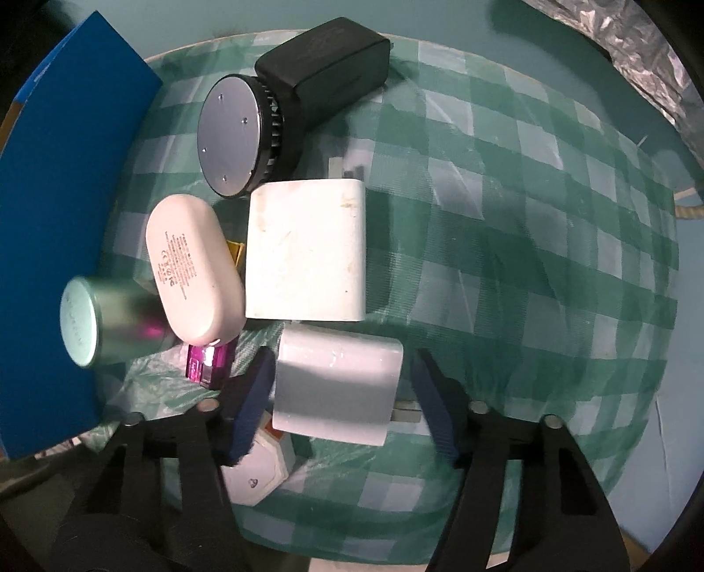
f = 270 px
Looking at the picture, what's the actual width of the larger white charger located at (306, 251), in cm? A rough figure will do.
5cm

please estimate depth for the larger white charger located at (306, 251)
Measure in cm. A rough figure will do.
10cm

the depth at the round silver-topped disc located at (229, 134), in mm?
95mm

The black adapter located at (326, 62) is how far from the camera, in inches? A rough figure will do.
4in

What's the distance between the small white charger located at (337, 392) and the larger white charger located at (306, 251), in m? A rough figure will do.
0.06m

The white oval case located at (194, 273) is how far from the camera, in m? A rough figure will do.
0.10m

